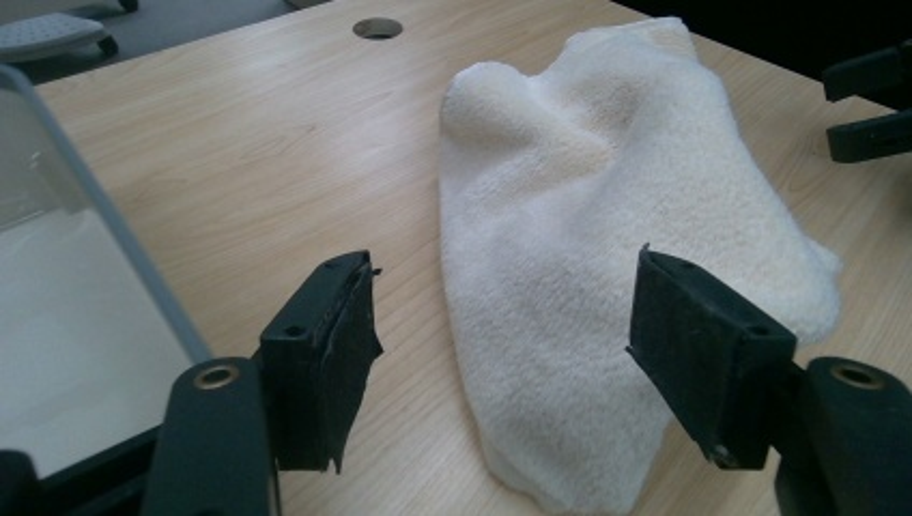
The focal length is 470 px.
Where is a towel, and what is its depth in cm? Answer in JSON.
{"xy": [596, 164], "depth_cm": 21.8}
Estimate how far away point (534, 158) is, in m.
0.233
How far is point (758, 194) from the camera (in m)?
0.173
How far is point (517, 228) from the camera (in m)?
0.219
